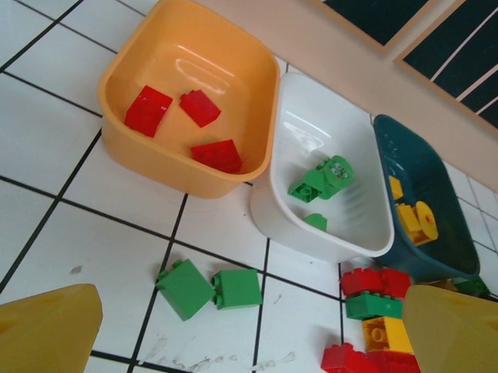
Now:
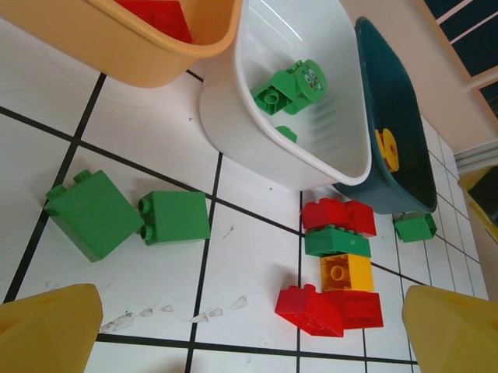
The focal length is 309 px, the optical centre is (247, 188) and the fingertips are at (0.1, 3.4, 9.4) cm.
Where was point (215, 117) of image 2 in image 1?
[261, 214]
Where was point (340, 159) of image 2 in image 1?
[367, 235]
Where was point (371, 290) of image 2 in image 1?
[408, 350]
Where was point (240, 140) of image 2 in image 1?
[281, 229]
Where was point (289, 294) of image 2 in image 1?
[331, 351]
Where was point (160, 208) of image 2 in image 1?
[226, 283]
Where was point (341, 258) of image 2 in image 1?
[379, 321]
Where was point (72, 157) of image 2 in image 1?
[170, 250]
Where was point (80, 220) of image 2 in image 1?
[177, 292]
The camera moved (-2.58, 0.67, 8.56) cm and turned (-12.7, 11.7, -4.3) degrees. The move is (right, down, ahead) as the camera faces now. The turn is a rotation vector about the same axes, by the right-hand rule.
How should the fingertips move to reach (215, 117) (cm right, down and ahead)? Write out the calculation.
In image 1: (261, 214)
Lens distortion: small
Corrected for the turn = (261, 214) rotated by (12.7, -11.7, 4.3) degrees = (198, 143)
Disparity in y = 143 − 117 = 26 px
Pixels from centre = 143 − 188 = -45 px
Depth = (focal length × move down − pixels from centre × move ahead) ÷ disparity = (309 × 0.67 − (-45) × 8.56) ÷ 26 = (207.03 − (-385.2)) ÷ 26 = 592.23 ÷ 26 = 22.8 cm
Right of the camera = (x − centre x) × depth ÷ focal length = (215 − 247) × 22.8 ÷ 309 = -2.4 cm
Down from the camera = (y − centre y) × depth ÷ focal length = (117 − 188) × 22.8 ÷ 309 = -5.2 cm
Offset = (right, down, depth) − fingertips = (-2.4, -5.2, 22.8) − (0.1, 3.4, 9.4) = (-2.5, -8.6, 13.4) cm
Between the fingers? no
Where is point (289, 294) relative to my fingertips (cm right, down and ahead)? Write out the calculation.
In image 1: (331, 351)
Lens distortion: small
Corrected for the turn = (331, 351) rotated by (12.7, -11.7, 4.3) degrees = (253, 271)
Disparity in x = 253 − 289 = -36 px
Pixels from centre = 253 − 247 = 6 px
Depth = (focal length × move right − pixels from centre × move ahead) ÷ disparity = (309 × (-2.58) − 6 × 8.56) ÷ (-36) = (-797.22 − 51.36) ÷ (-36) = -848.58 ÷ (-36) = 23.6 cm
Right of the camera = (x − centre x) × depth ÷ focal length = (289 − 247) × 23.6 ÷ 309 = 3.2 cm
Down from the camera = (y − centre y) × depth ÷ focal length = (294 − 188) × 23.6 ÷ 309 = 8.1 cm
Offset = (right, down, depth) − fingertips = (3.2, 8.1, 23.6) − (0.1, 3.4, 9.4) = (3.1, 4.7, 14.2) cm
Between the fingers? no
